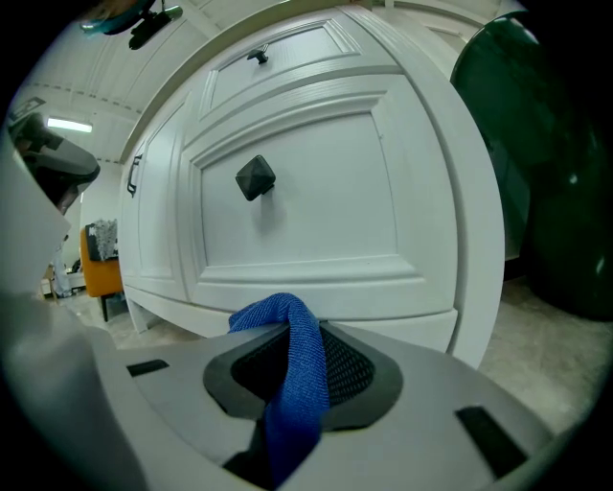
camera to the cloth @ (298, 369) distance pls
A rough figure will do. The camera is separated from the cloth @ (298, 369) by 8 centimeters.
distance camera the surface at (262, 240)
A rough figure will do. The depth of the surface at (262, 240) is 13 centimeters.
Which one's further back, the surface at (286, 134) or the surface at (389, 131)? Of the surface at (286, 134) and the surface at (389, 131), the more remote from the camera is the surface at (286, 134).
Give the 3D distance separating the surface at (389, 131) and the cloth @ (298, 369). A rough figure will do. The surface at (389, 131) and the cloth @ (298, 369) sit about 19 centimeters from each other.
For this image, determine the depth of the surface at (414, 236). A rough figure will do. From the lens, the surface at (414, 236) is about 9 centimeters away.
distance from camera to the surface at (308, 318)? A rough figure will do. The scene depth at the surface at (308, 318) is 10 centimeters.
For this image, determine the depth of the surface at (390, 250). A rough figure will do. The image puts the surface at (390, 250) at a depth of 10 centimeters.
